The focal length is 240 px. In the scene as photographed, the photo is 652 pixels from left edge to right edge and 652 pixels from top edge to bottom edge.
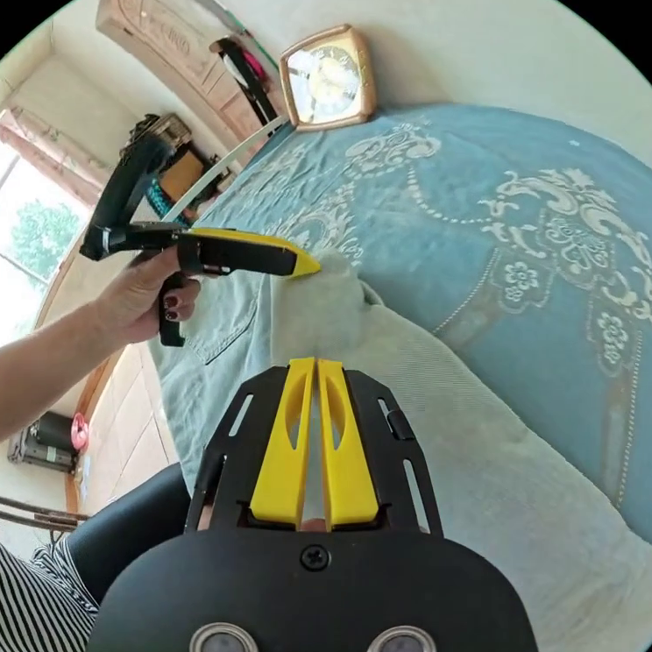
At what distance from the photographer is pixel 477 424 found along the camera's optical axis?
167mm

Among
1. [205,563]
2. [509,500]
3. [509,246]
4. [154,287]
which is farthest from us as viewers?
[509,246]

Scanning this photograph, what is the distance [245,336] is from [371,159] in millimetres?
499

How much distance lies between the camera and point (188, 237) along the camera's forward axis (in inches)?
7.36

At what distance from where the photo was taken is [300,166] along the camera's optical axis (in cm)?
67.3

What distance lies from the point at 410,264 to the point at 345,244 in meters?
0.121

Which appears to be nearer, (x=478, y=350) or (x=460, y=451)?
(x=460, y=451)

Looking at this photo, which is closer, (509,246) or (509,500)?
(509,500)

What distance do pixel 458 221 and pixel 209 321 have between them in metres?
0.436

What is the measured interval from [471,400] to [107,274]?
354.4cm

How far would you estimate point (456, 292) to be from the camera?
26.3 centimetres

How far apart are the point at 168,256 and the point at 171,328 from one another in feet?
0.265

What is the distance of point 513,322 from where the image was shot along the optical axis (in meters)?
0.215

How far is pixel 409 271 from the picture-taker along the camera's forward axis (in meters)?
0.307

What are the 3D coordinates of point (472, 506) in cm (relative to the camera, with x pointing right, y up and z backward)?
(11.6, -13.1, -13.4)

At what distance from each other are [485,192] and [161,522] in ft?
2.332

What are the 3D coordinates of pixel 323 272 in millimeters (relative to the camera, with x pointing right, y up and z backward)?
(-2, 58, -265)

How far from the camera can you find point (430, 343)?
0.218 meters

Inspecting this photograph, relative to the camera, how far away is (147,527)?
8.51 inches

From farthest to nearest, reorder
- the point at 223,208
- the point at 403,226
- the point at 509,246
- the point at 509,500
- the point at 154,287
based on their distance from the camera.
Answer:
the point at 223,208
the point at 403,226
the point at 509,246
the point at 154,287
the point at 509,500

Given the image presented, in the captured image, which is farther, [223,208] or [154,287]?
[223,208]

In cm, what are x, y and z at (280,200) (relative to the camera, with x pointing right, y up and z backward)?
(-11.2, 32.7, -59.1)

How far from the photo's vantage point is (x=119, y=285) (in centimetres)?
17.2
